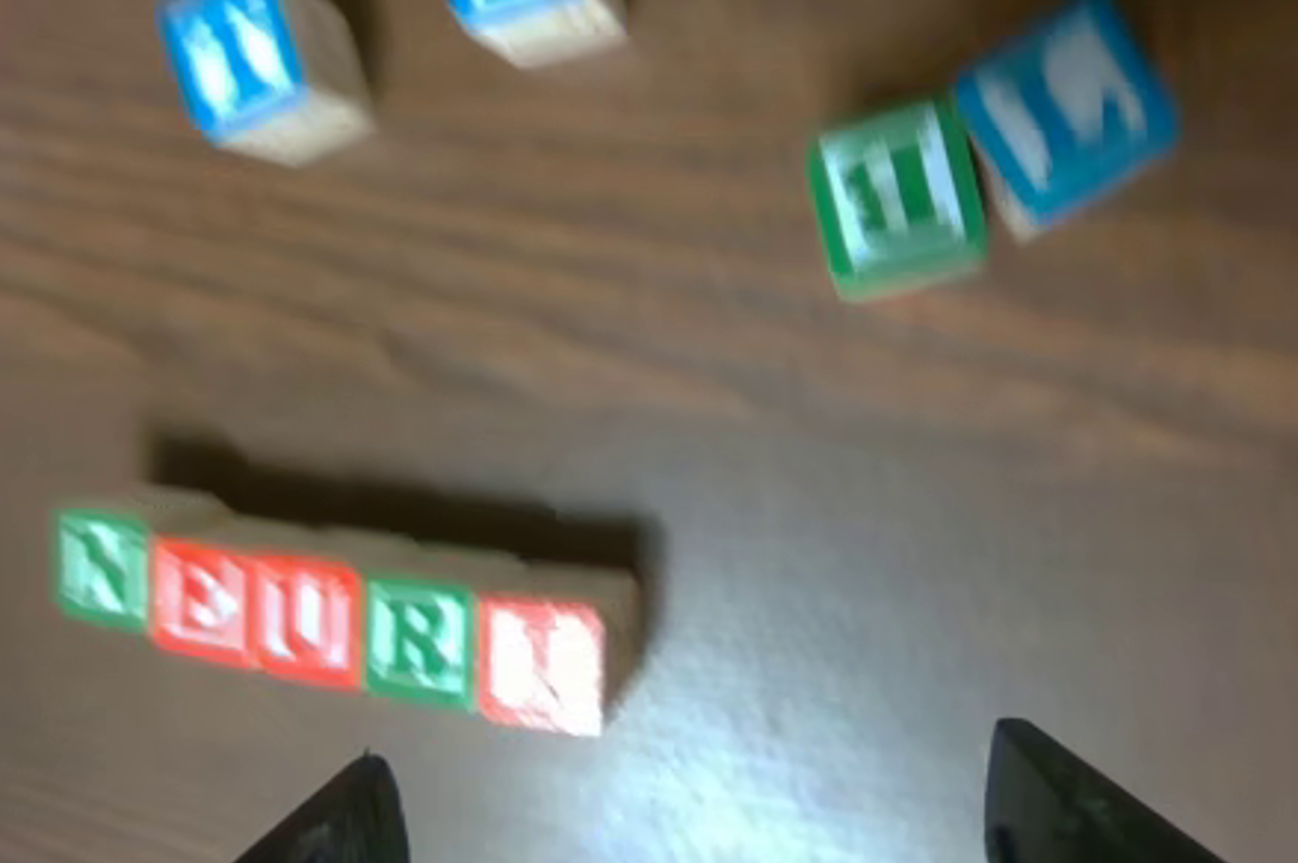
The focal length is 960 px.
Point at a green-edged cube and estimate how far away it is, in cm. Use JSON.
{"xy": [894, 172], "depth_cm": 18.4}
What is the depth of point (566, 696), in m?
0.218
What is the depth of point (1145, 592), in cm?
21.2
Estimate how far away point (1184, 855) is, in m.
0.067
